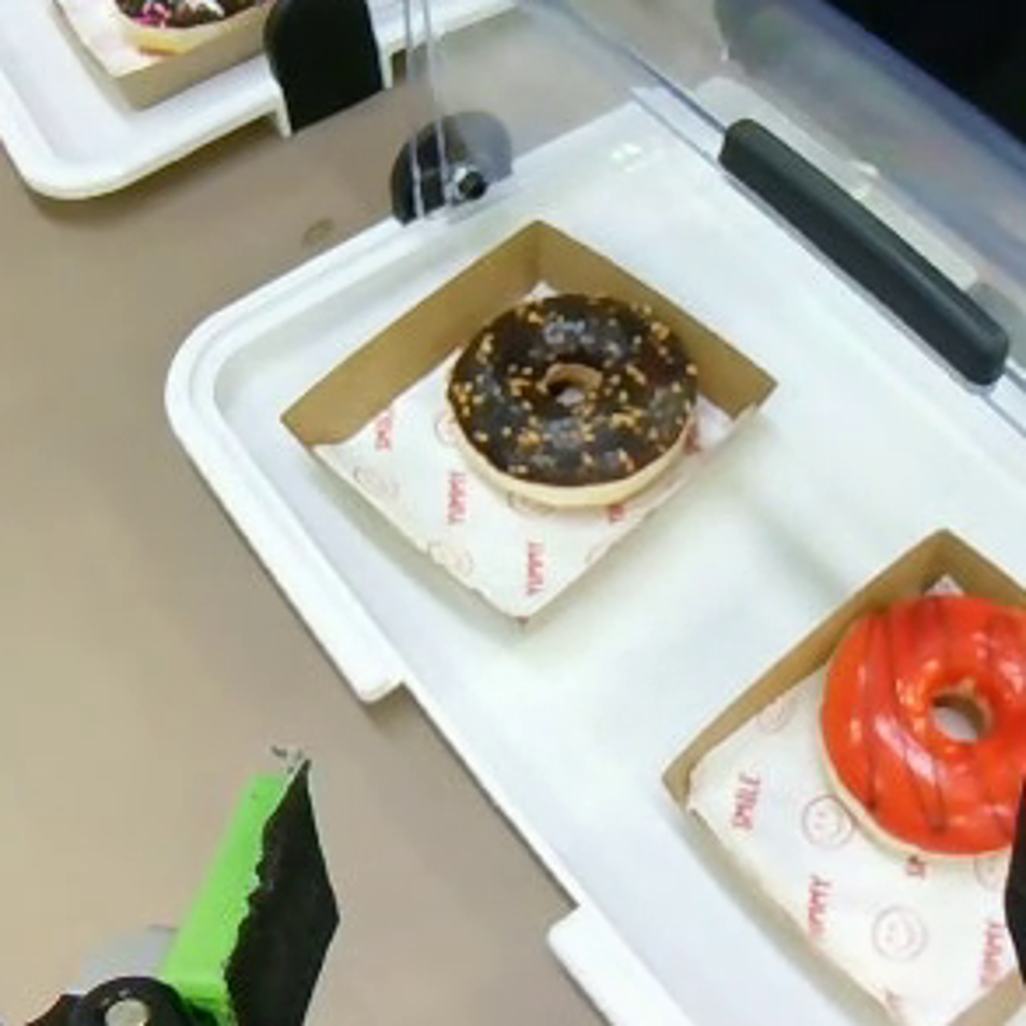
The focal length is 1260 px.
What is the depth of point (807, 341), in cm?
52.7
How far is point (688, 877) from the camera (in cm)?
40.0
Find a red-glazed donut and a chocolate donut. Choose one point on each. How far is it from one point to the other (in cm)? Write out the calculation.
Red-glazed donut: pixel (933, 789), depth ≈ 38.6 cm
Chocolate donut: pixel (576, 390), depth ≈ 47.8 cm
Offset in the image plane ≈ 17.6 cm
Depth offset = 47.8 − 38.6 = 9.2 cm
Straight-line distance = √(offset in the image plane² + depth offset²) = √(17.6² + 9.2²) = 19.9 cm
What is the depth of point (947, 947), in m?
0.39
